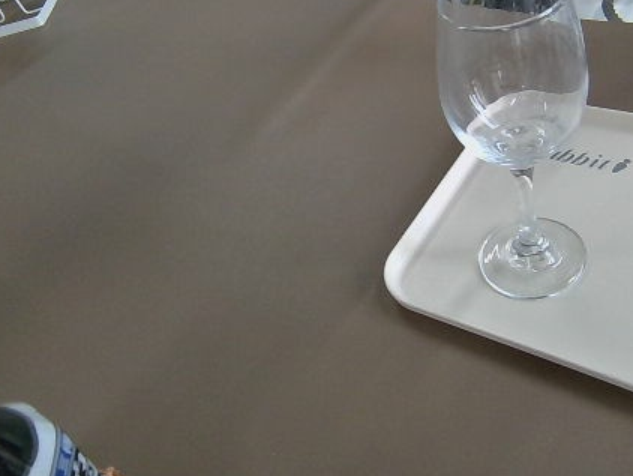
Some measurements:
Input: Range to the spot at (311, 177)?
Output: 0.579m.
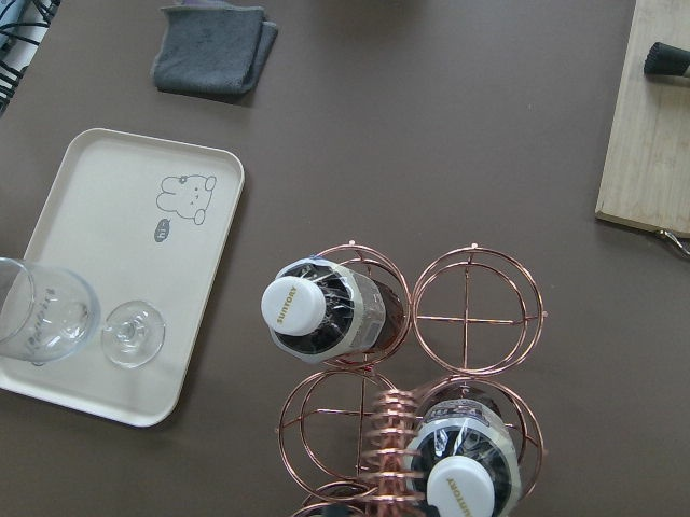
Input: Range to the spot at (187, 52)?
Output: 0.614m.
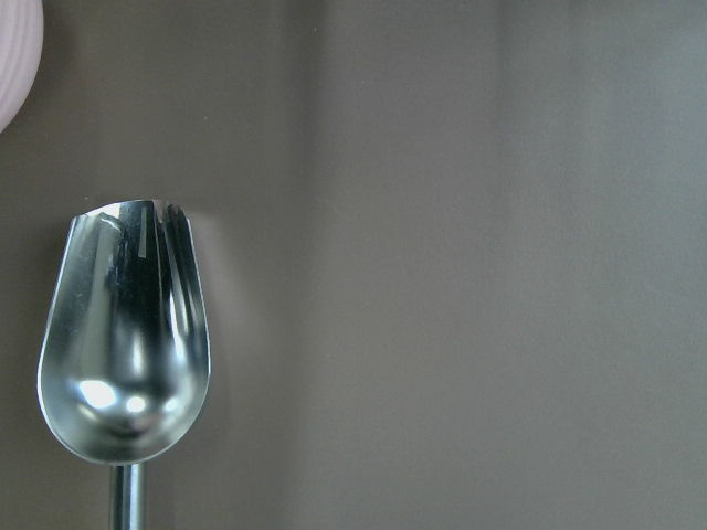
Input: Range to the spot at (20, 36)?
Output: 0.241m.
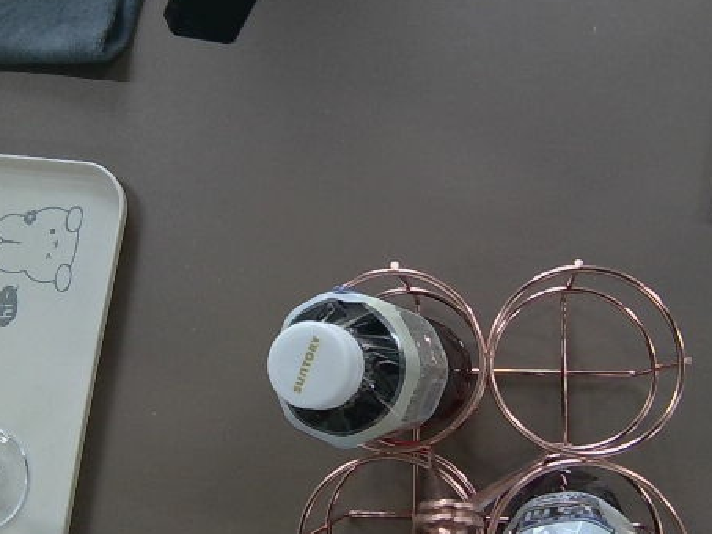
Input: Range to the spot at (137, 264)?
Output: 0.497m.
